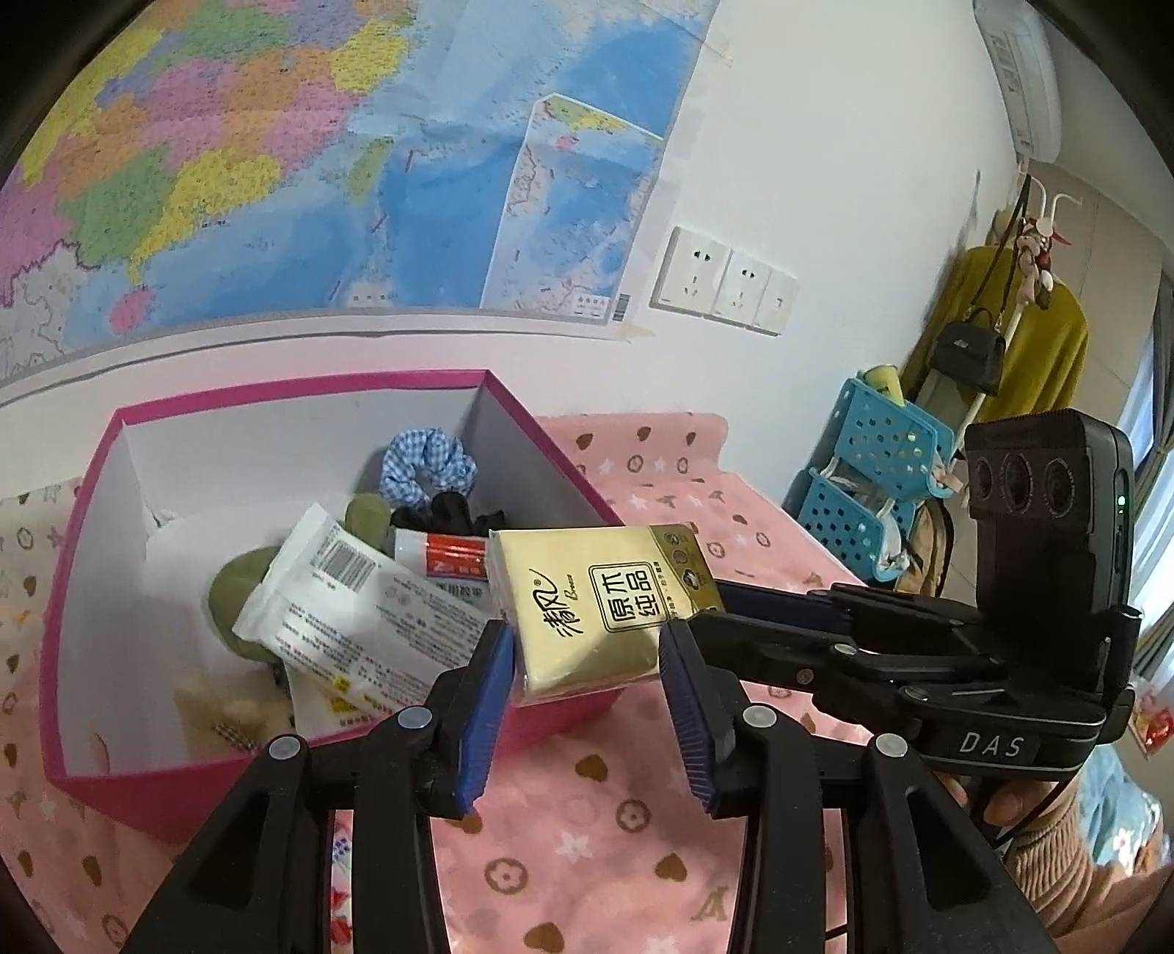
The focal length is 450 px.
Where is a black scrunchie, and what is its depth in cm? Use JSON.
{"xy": [448, 511], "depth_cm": 28.7}
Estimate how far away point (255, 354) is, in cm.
24.6
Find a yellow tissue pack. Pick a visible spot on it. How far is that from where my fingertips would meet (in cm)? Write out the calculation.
Where the fingertips would meet: at (587, 632), depth ~ 13.1 cm
Yellow tissue pack: at (595, 602), depth ~ 12.3 cm
Forward = object depth - fingertip depth = 12.3 - 13.1 = -0.8 cm
Right of the fingertips ~ 0.2 cm
Down from the fingertips ~ -1.0 cm
Straight-line distance = sqrt(forward**2 + right**2 + down**2) = sqrt((-0.8)**2 + 0.2**2 + (-1.0)**2) = 1.3 cm
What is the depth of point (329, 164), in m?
0.189
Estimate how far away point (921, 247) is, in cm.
64.9
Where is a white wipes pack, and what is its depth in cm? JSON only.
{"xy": [353, 610], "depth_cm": 19.6}
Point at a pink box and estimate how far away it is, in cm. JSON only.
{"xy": [294, 391], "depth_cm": 25.6}
